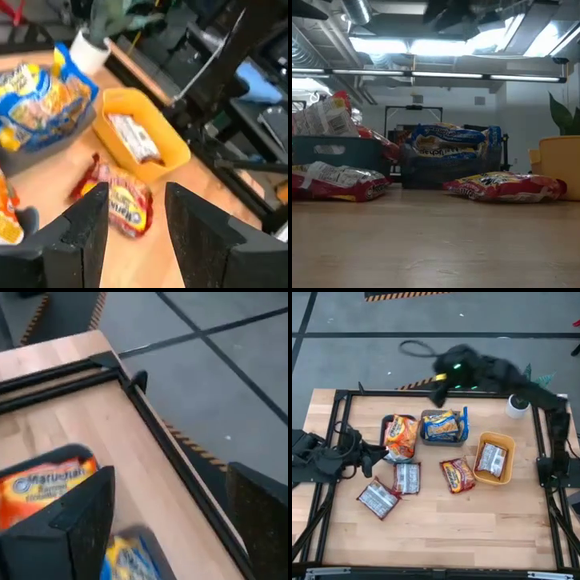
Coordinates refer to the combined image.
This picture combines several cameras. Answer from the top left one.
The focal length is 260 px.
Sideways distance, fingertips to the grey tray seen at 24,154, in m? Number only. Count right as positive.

-0.129

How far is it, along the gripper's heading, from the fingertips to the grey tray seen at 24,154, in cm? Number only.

22.8

